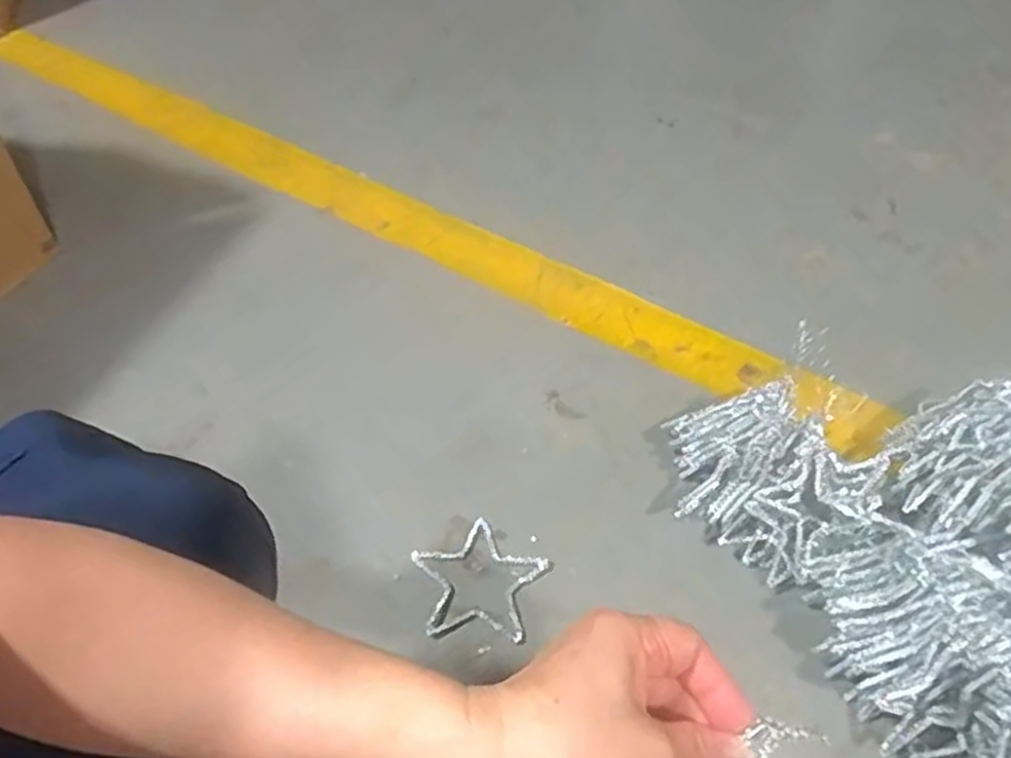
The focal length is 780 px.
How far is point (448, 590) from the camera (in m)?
0.736
